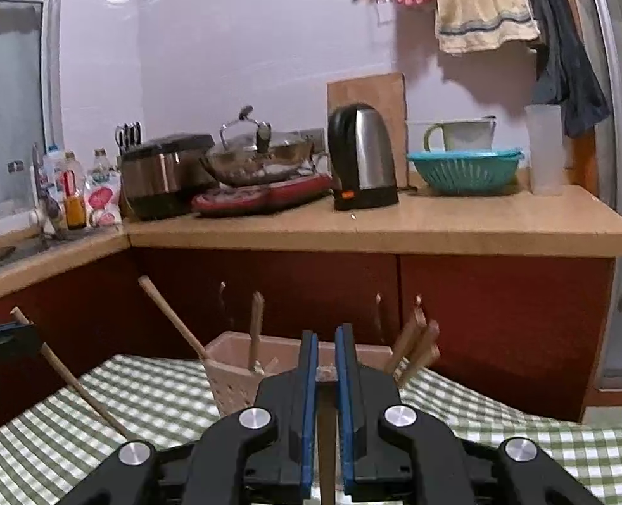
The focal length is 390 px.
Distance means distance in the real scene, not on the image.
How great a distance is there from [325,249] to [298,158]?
0.413 metres

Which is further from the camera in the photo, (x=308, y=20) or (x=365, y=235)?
(x=308, y=20)

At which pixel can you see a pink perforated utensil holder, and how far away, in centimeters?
[234,378], 35.0 centimeters

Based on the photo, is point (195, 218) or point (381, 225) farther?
point (195, 218)

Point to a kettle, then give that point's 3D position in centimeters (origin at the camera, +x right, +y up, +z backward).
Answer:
(362, 160), at (10.7, 19.2, -79.1)

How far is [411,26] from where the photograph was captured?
1004 millimetres

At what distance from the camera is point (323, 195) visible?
1081mm

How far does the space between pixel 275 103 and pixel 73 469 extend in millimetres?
1220

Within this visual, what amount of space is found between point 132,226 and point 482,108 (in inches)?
41.62

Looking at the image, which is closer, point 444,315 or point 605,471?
point 605,471

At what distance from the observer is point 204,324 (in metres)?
0.922

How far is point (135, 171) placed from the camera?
3.414 ft

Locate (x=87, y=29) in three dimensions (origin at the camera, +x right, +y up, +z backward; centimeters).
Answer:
(-97.0, 94.4, -125.9)

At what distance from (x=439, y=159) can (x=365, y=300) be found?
0.370 metres

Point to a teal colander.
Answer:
(465, 173)

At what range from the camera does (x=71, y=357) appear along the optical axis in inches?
31.49

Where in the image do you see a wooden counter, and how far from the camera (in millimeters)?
(386, 230), 624 millimeters

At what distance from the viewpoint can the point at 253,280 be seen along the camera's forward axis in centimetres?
80.6

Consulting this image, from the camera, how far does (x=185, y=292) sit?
0.923 m

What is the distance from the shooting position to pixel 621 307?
110.3 cm

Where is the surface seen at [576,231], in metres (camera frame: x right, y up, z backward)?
(0.392, 0.029, -0.480)
